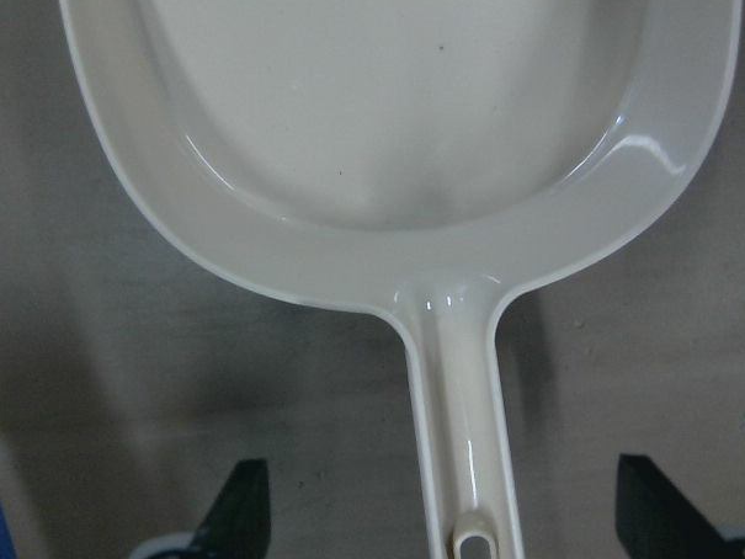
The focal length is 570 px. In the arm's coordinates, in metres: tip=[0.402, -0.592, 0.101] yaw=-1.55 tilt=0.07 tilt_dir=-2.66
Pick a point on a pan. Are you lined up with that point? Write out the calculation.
Pan: at (409, 147)
Where the gripper would land: (428, 419)
Gap right in the image ≈ 0.000 m
Gap up in the image ≈ 0.091 m
Image right, in the arm's axes = (cos(yaw), sin(yaw)) = (cos(-1.55), sin(-1.55)) = (0.021, -1.000)
Image up, in the arm's axes = (-sin(yaw), cos(yaw)) = (1.000, 0.021)
Move = gap right × image right + gap up × image up = 0.000 × (0.021, -1.000) + 0.091 × (1.000, 0.021) = (0.091, 0.002) m
New position = tip + move = (0.402, -0.592) + (0.091, 0.002) = (0.493, -0.590) m
Distance to move = √(0.091² + 0.002²) = 0.091 m
Lined up (within 0.02 m)? 0.091 ≥ 0.02, so no
